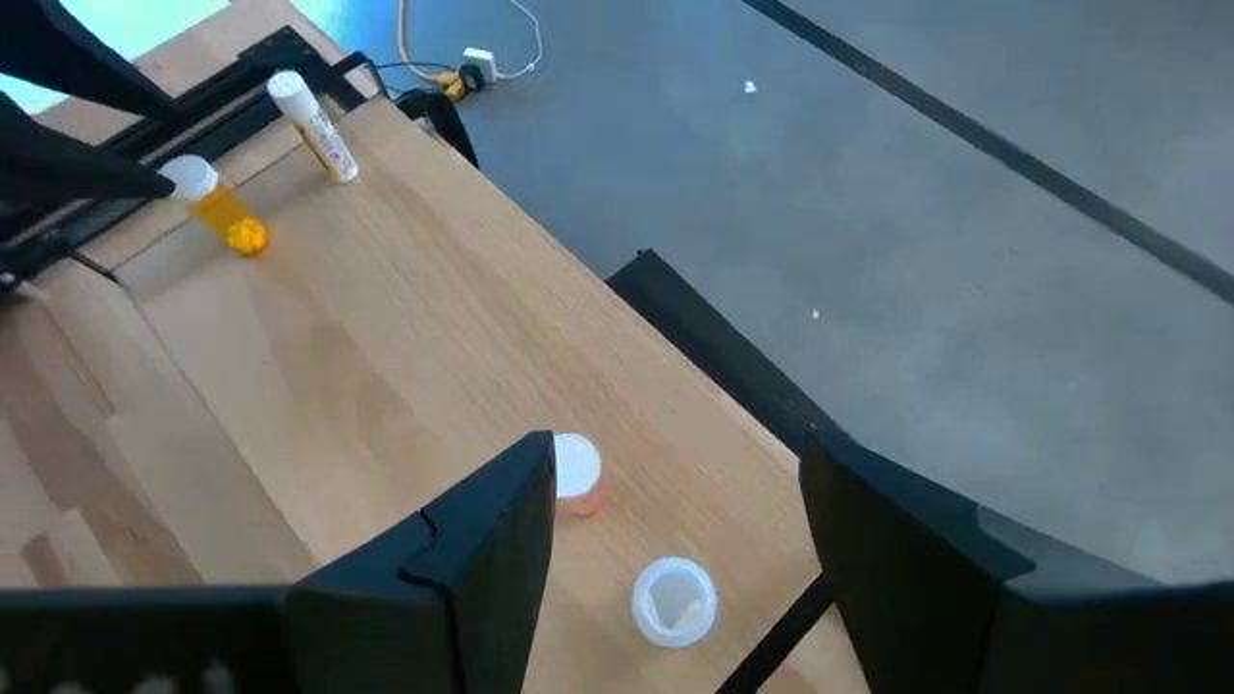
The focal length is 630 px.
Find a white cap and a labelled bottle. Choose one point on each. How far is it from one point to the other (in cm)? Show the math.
White cap: pixel (675, 600), depth ~ 24.9 cm
Labelled bottle: pixel (294, 97), depth ~ 33.0 cm
Difference across the image ~ 30.6 cm
Depth difference = 33.0 - 24.9 = 8.1 cm
Total distance = sqrt(difference across the image**2 + depth difference**2) = sqrt(30.6**2 + 8.1**2) = 31.7 cm
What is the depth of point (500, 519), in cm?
7.2
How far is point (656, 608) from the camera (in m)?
0.254
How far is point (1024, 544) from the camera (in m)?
0.065
